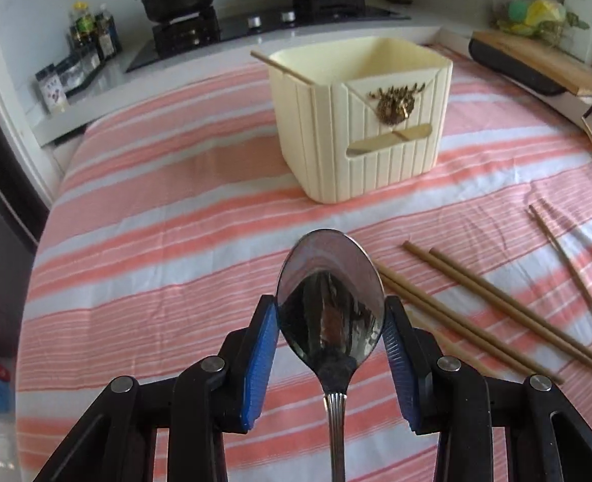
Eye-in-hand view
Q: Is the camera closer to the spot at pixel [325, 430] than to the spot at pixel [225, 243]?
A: Yes
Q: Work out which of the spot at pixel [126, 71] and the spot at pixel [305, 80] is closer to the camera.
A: spot at pixel [305, 80]
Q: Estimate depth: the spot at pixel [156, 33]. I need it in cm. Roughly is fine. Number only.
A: 66
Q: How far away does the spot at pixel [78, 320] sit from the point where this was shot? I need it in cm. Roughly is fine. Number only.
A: 25
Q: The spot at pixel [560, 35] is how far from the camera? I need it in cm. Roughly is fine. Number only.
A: 53
